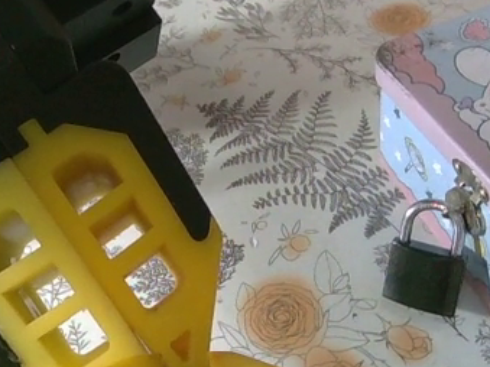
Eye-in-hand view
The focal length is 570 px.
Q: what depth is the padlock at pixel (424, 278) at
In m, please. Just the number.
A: 0.247
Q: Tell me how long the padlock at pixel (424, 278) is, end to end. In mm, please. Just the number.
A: 49
